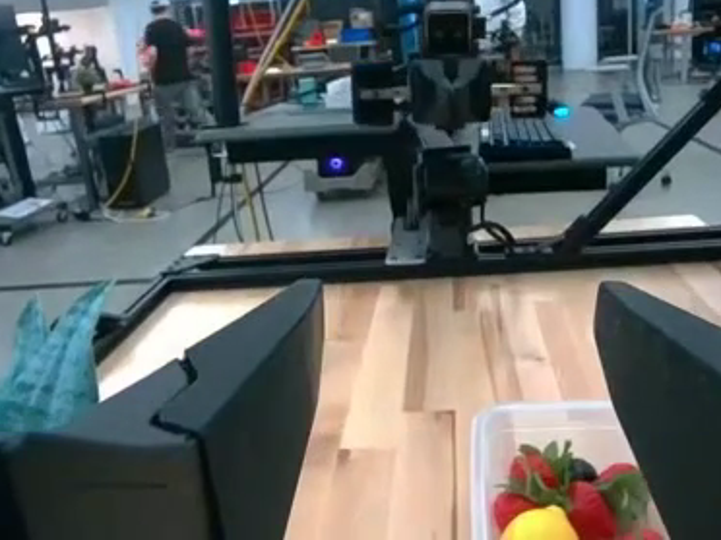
[request] Tell me the horizontal and vertical moves to align the end effector with the dark round fruit.
a) 106 mm to the left and 254 mm down
b) 106 mm to the left and 254 mm up
c) 106 mm to the right and 254 mm up
d) 106 mm to the right and 254 mm down
[reply] d) 106 mm to the right and 254 mm down
[request] What is the remaining forward travel for the fingers to reach the dark round fruit?
a) 383 mm
b) 1064 mm
c) 639 mm
d) 230 mm
[reply] d) 230 mm
